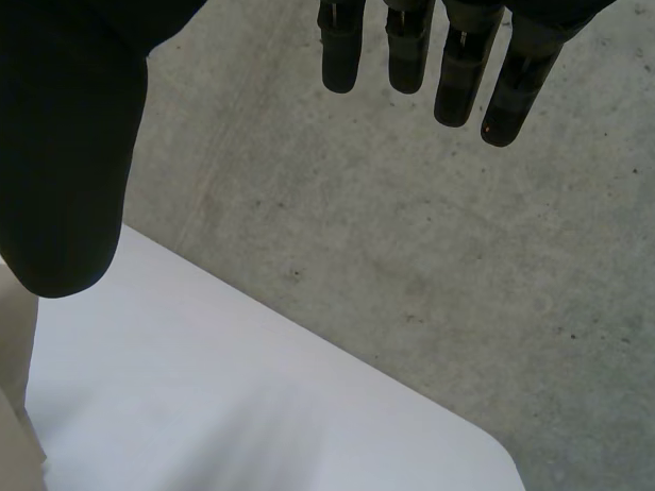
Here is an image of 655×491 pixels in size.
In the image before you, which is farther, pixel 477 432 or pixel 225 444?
pixel 477 432

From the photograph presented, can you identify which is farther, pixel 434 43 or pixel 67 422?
pixel 434 43

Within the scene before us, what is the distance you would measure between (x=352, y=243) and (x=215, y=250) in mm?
239

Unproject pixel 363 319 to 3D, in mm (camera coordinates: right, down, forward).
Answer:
(59, 123, 703)

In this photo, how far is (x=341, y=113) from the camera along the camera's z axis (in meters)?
0.654

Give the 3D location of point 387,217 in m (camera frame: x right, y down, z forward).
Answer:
(0.096, -0.045, 0.669)

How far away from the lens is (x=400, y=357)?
0.704m

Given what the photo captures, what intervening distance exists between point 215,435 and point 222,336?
17.5cm

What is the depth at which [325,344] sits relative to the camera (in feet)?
2.295

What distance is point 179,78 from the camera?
2.253ft

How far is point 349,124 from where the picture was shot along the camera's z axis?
2.150ft

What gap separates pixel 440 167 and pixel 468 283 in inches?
7.38

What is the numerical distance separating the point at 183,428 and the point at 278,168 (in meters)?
0.424

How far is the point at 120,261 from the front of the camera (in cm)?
60.9

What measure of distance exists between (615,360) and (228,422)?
0.584 m

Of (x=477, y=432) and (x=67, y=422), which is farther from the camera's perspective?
(x=477, y=432)

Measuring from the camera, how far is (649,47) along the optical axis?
0.566 meters

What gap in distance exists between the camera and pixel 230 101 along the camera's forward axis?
2.230 ft

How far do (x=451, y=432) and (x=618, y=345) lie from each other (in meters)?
0.286

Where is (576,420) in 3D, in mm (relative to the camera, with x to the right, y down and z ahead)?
(397, 278, 667)

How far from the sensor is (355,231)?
2.235ft
